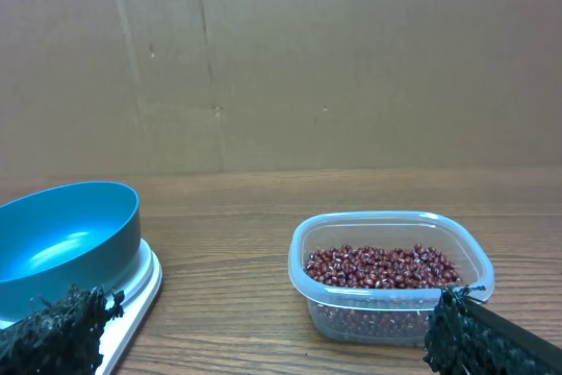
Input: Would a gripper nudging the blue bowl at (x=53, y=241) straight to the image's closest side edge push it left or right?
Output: Left.
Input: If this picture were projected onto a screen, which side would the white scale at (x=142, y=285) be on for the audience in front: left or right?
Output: Left.
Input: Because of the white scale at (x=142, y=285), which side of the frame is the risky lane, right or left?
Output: Left.
